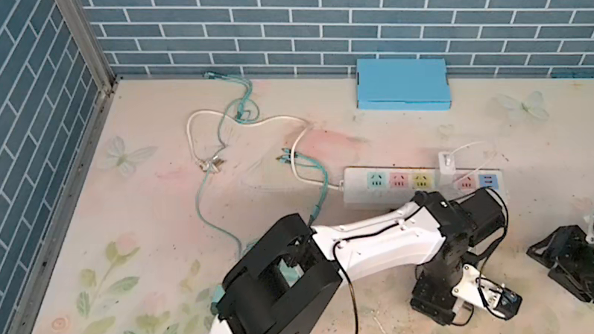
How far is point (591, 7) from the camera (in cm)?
113.5
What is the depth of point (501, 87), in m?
1.26
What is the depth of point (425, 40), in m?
1.20
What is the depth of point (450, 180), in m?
1.01
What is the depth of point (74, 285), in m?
0.92
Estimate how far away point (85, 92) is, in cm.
121.0
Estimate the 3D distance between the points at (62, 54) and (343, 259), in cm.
84.9
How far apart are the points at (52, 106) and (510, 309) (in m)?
0.91
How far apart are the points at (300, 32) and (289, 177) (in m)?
0.32
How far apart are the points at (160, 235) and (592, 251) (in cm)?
71.7
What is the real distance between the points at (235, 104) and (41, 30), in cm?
39.2
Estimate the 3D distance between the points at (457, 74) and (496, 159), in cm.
23.9
